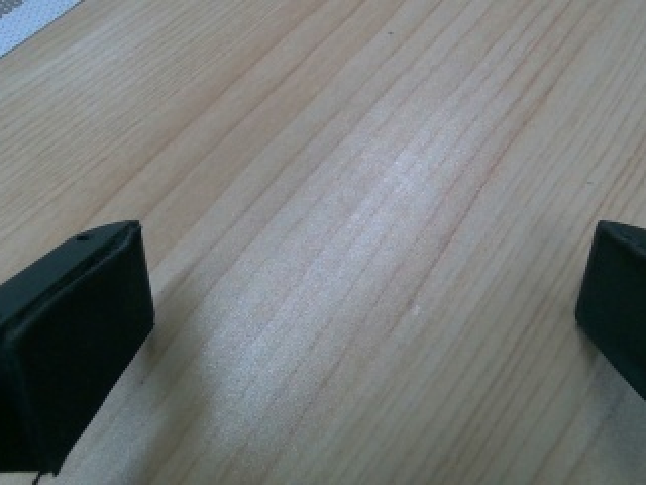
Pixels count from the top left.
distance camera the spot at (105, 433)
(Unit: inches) In camera coordinates, the spot at (105, 433) has a depth of 3.7 inches.
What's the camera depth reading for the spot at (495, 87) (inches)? The distance between the lens and the spot at (495, 87) is 4.9 inches.
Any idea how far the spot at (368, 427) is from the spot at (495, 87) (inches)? Straight-line distance, the spot at (368, 427) to the spot at (495, 87): 3.8 inches.
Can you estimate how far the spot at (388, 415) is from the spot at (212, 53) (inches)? Measured in 3D, the distance from the spot at (212, 53) to the spot at (388, 415) is 4.5 inches.
